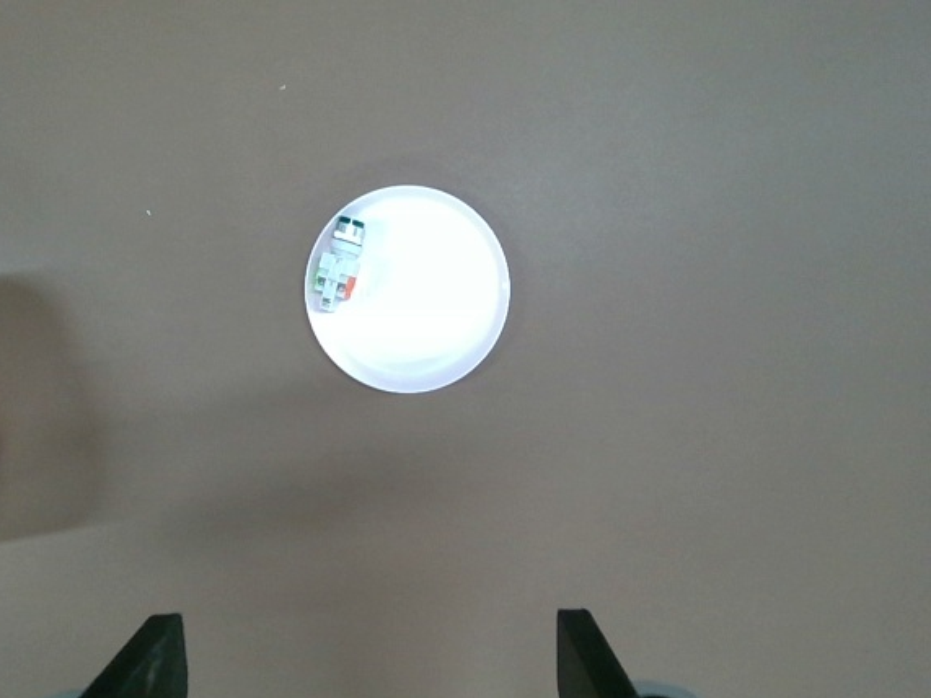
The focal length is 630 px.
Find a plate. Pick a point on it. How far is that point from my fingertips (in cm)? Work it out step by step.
Where the fingertips would meet: pixel (371, 623), depth ≈ 16.4 cm
Plate: pixel (421, 318), depth ≈ 58.6 cm
Ahead = object depth - fingertip depth = 58.6 - 16.4 = 42.2 cm
Right of the fingertips ≈ 1.8 cm
Down from the fingertips ≈ -12.9 cm
Distance = √(ahead² + right² + down²) = √(42.2² + 1.8² + (-12.9)²) = 44.2 cm
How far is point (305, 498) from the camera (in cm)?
62.1
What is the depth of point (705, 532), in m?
0.611
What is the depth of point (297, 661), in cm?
65.1
